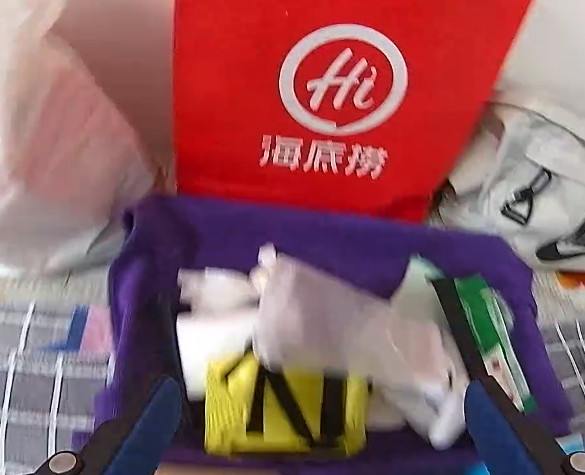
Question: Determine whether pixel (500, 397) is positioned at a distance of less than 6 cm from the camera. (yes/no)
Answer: No.

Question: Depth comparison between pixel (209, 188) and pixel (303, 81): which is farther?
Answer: pixel (209, 188)

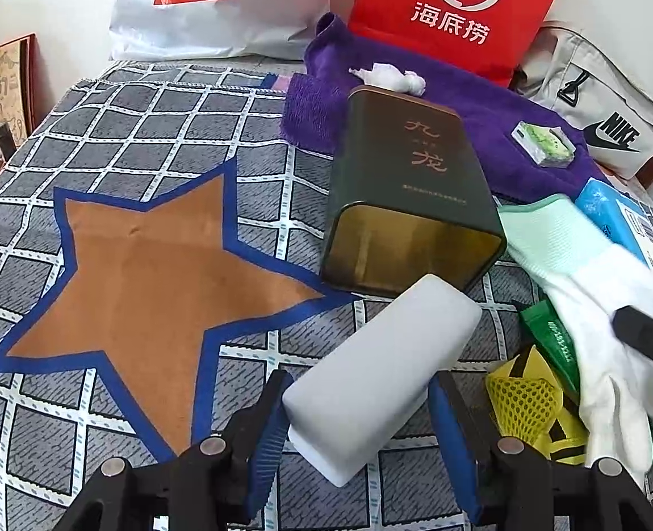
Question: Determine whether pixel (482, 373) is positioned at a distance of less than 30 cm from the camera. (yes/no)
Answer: Yes.

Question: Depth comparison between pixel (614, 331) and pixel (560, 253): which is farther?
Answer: pixel (560, 253)

